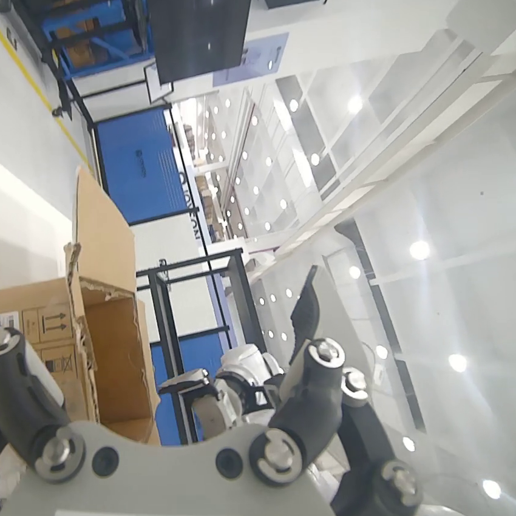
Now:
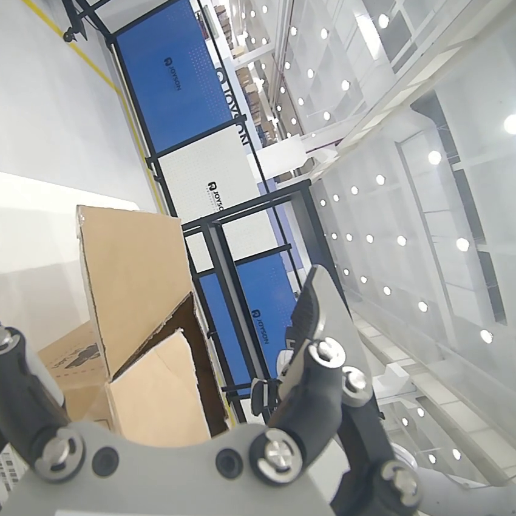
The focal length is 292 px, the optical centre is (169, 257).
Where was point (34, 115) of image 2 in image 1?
[10, 164]
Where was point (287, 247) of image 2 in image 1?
[225, 328]
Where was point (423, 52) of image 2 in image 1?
[345, 186]
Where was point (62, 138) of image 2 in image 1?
[31, 190]
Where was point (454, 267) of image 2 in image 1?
[374, 371]
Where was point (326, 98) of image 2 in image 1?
[268, 211]
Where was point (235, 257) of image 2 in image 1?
[178, 330]
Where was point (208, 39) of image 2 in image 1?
[175, 147]
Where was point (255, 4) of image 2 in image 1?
[216, 129]
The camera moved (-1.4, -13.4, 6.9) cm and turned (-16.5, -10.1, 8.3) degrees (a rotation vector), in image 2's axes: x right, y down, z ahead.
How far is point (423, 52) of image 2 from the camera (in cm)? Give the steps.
Same point in image 1: (345, 186)
Lens distortion: too large to triangulate
Estimated depth ≈ 352.7 cm
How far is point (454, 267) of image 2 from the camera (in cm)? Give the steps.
Same point in image 1: (374, 371)
Lens distortion: too large to triangulate
Estimated depth ≈ 415.1 cm
